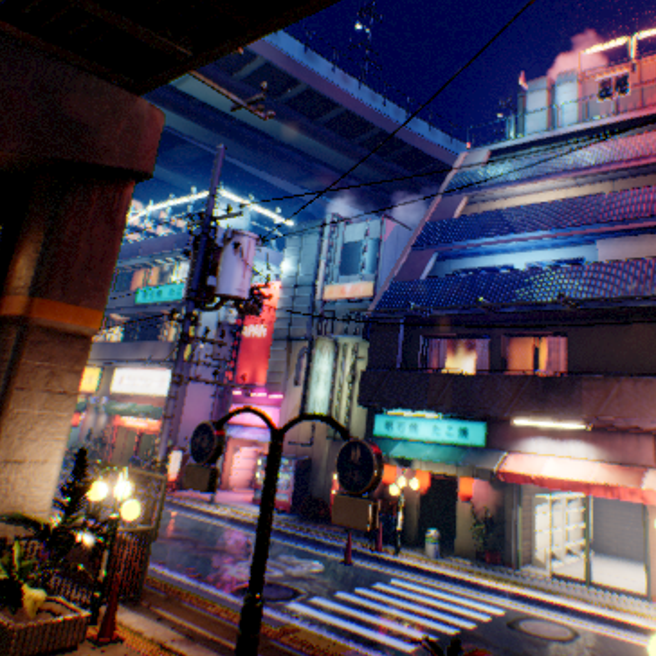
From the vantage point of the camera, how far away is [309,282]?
88.7 feet

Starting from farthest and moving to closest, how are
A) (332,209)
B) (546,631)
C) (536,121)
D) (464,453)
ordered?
1. (332,209)
2. (536,121)
3. (464,453)
4. (546,631)

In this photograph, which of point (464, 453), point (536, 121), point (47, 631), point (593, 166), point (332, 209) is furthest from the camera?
point (332, 209)

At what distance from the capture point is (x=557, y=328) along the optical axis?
17561mm

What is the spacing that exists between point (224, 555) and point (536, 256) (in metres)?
13.9

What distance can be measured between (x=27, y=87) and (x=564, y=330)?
49.7 feet

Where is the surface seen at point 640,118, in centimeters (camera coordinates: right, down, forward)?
(1279, -857, 2145)

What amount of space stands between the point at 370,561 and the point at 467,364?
268 inches

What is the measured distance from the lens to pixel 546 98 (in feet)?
81.9

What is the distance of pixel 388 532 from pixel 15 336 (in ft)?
45.1

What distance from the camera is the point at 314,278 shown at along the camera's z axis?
27.0 metres

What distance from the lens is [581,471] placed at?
16.0 meters

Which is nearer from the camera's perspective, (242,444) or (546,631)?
(546,631)

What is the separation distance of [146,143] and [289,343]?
1667 cm

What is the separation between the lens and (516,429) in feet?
58.2

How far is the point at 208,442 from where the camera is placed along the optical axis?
318 inches

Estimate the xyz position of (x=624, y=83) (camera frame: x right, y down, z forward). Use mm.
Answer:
(13099, -10761, 23018)

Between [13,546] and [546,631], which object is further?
[546,631]

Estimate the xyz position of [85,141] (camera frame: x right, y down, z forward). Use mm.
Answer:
(-4343, -3443, 10469)

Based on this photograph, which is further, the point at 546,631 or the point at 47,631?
the point at 546,631

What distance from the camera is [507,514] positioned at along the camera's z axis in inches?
703

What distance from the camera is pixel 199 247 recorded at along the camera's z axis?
1416cm

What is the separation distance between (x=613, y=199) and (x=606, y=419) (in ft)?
26.0
